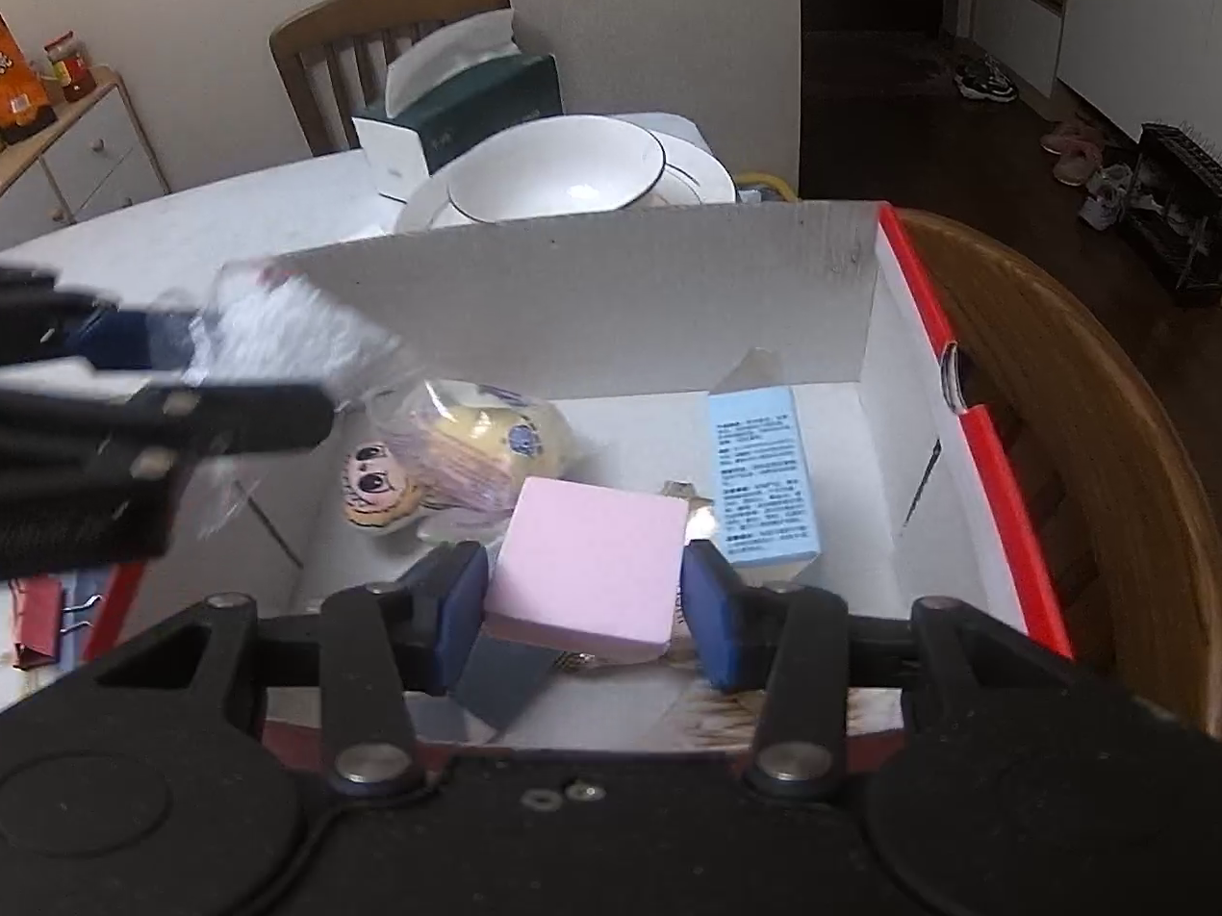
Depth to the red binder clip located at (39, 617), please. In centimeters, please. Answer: 28.8 centimeters
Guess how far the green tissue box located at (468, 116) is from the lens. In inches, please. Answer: 19.4 inches
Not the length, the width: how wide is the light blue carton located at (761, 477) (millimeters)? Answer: 31 millimeters
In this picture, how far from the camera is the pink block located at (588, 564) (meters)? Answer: 0.143 meters
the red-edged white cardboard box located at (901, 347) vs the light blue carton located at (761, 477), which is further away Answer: the red-edged white cardboard box
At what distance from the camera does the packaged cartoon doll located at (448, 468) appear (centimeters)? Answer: 28.9 centimeters
